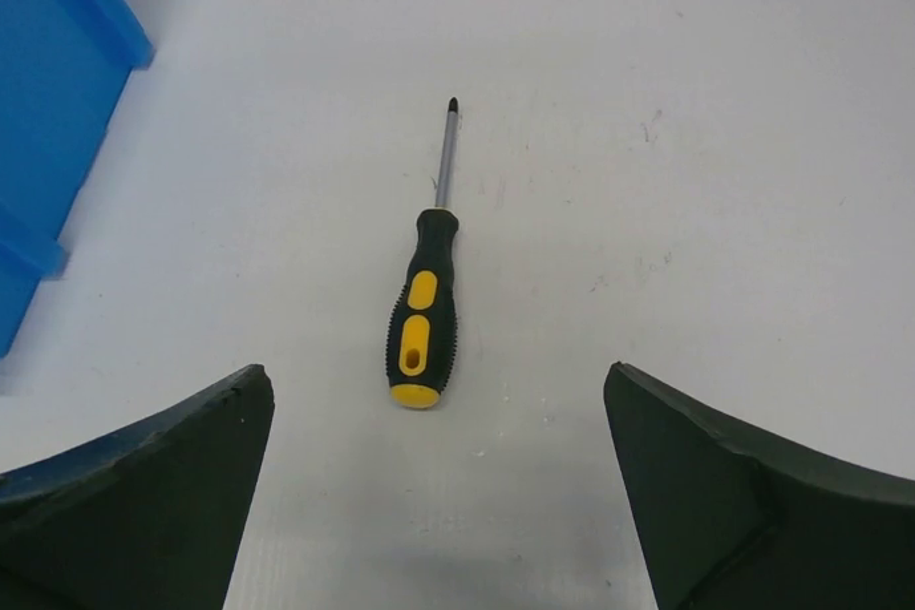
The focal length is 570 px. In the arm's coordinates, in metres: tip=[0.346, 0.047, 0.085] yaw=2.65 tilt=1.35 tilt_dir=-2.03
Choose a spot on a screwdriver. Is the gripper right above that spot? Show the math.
Screwdriver: at (422, 319)
Where the gripper would land: (466, 441)
Error right in the picture: about -0.013 m
Error up in the picture: about 0.039 m
Picture right, in the arm's axes = (cos(yaw), sin(yaw)) = (cos(2.65), sin(2.65)) = (-0.882, 0.472)
Picture up, in the arm's axes = (-sin(yaw), cos(yaw)) = (-0.472, -0.882)
Move = error right * picture right + error up * picture up = -0.013 * (-0.882, 0.472) + 0.039 * (-0.472, -0.882) = (-0.007, -0.041) m
New position = tip + move = (0.346, 0.047) + (-0.007, -0.041) = (0.339, 0.006) m
Length of the move = sqrt((-0.007)^2 + (-0.041)^2) = 0.042 m
Lined up (within 0.02 m)? 0.042 >= 0.02, so no
